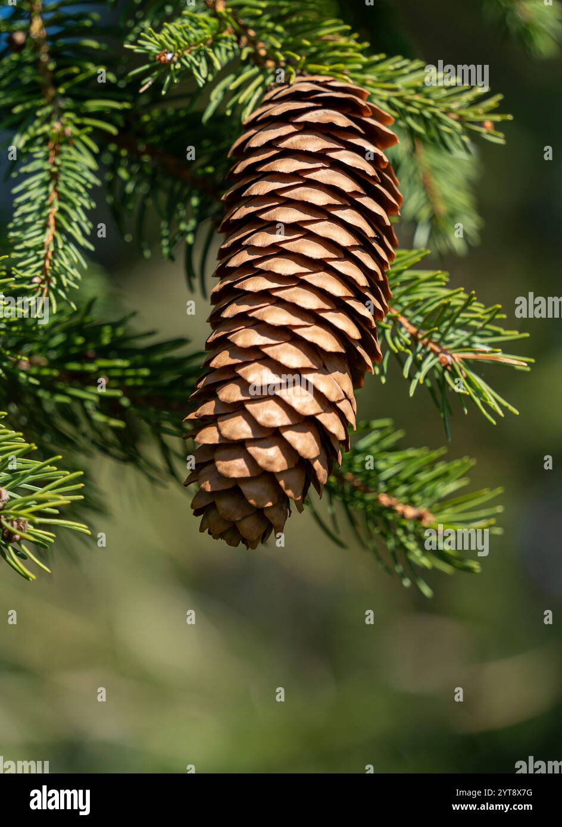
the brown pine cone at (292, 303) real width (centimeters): 4
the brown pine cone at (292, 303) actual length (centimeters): 12
